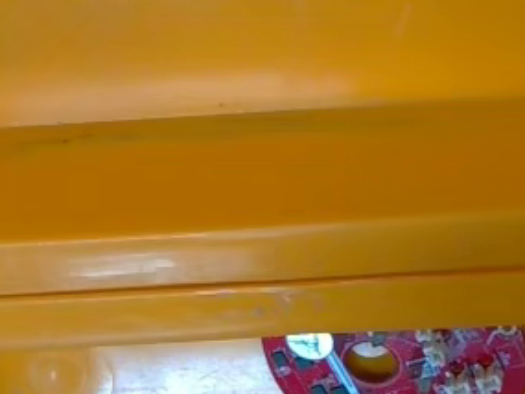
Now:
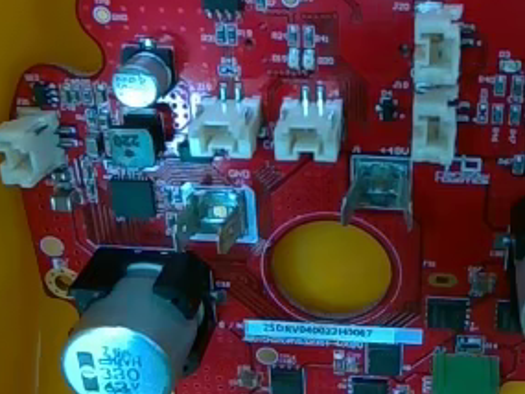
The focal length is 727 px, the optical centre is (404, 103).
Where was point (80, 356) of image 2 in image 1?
out of view
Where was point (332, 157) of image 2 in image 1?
out of view
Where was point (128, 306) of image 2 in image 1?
out of view
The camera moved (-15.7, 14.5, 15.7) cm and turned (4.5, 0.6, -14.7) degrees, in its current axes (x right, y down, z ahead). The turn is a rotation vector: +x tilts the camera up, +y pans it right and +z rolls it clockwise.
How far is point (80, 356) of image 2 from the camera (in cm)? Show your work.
Match in image 1: out of view, so can't triangulate
Estimated depth ≈ 9.7 cm
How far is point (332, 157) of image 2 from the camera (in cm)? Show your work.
Match in image 1: out of view, so can't triangulate
Estimated depth ≈ 9.2 cm
